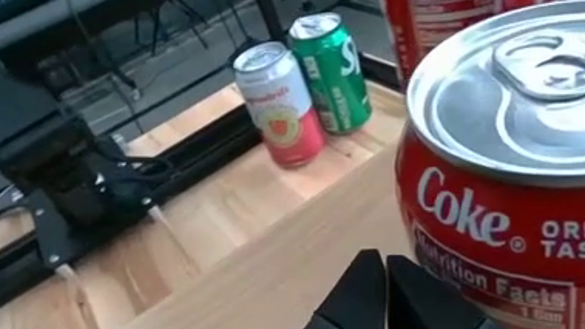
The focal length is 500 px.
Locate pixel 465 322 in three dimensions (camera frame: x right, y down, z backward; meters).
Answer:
(0.025, 0.023, -0.069)

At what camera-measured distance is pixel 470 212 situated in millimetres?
79

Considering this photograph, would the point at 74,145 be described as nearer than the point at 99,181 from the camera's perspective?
Yes

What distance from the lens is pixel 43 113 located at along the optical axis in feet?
1.631

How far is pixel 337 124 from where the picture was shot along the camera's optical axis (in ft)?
1.834

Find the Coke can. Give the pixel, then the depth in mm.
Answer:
[584, 170], 67 mm

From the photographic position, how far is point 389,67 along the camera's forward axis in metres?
0.628

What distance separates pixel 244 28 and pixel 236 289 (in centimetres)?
314.7

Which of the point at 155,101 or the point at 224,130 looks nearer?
the point at 224,130

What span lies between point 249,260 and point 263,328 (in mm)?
44

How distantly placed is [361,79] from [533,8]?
18.03 inches

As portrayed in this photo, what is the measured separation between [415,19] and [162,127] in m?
0.601

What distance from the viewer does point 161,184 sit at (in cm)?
59.0

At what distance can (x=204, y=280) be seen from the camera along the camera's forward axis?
0.253 m

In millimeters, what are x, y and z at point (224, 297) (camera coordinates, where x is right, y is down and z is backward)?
(-32, 63, -240)

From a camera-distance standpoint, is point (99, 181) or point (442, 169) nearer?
point (442, 169)

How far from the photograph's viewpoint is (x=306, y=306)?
0.716ft

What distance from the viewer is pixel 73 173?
0.538 meters
